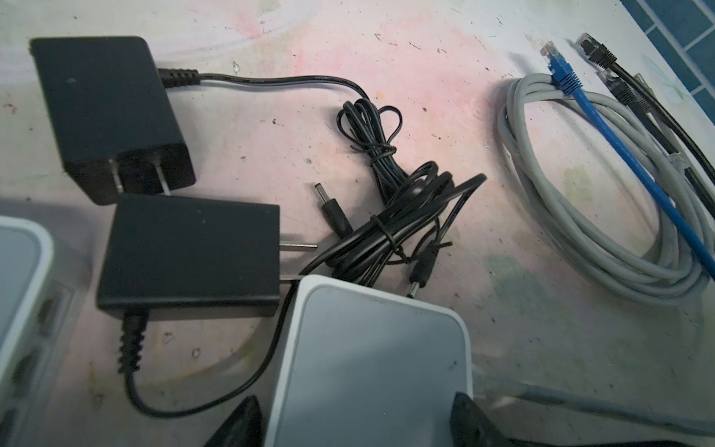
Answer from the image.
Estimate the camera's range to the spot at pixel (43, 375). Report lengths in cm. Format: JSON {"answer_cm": 7.7}
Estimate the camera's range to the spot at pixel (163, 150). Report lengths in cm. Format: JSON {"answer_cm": 9.8}
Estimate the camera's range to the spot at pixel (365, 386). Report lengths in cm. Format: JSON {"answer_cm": 8.5}
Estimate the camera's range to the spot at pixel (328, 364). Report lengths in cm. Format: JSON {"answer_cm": 8.3}
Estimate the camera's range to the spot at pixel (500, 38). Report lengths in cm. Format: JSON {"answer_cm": 28.1}
